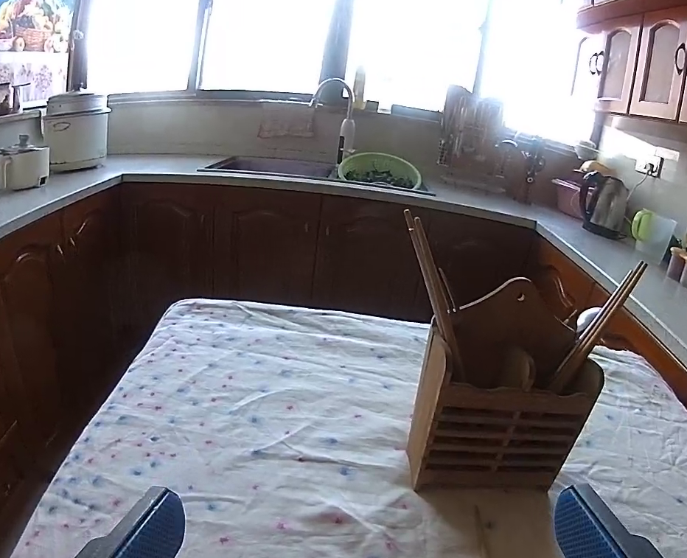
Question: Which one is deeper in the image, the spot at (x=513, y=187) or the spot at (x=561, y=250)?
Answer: spot at (x=513, y=187)

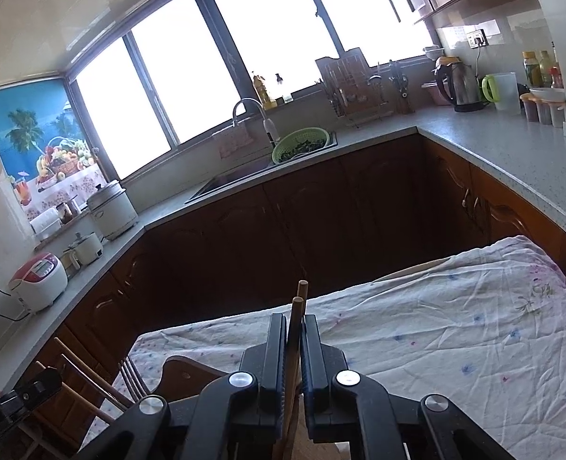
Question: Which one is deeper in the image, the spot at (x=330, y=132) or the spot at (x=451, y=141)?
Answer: spot at (x=330, y=132)

